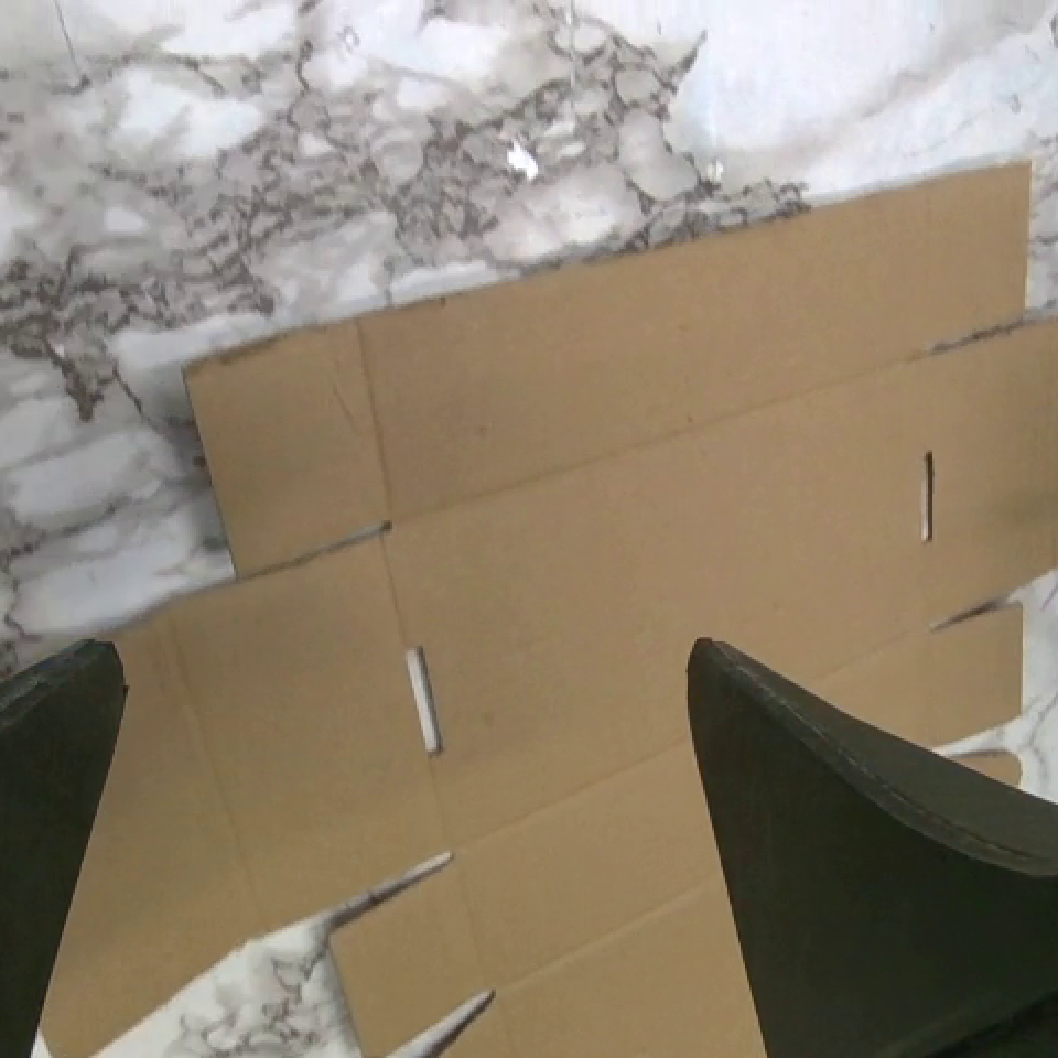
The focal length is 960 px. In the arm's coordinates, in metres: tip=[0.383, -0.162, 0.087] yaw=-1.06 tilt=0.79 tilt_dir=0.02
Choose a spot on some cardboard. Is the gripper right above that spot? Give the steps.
Cardboard: at (605, 461)
Going straight down, the gripper lands at: (273, 568)
Gap right in the picture ≈ 0.086 m
Gap up in the picture ≈ 0.019 m
Picture right, in the arm's axes = (cos(yaw), sin(yaw)) = (cos(-1.06), sin(-1.06)) = (0.489, -0.872)
Picture up, in the arm's axes = (-sin(yaw), cos(yaw)) = (0.872, 0.489)
Move = gap right × picture right + gap up × picture up = 0.086 × (0.489, -0.872) + 0.019 × (0.872, 0.489) = (0.059, -0.066) m
Target = tip + move = (0.383, -0.162) + (0.059, -0.066) = (0.442, -0.228) m
Distance to move = √(0.059² + (-0.066)²) = 0.089 m
Lined up (within 0.02 m)? 0.089 ≥ 0.02, so no
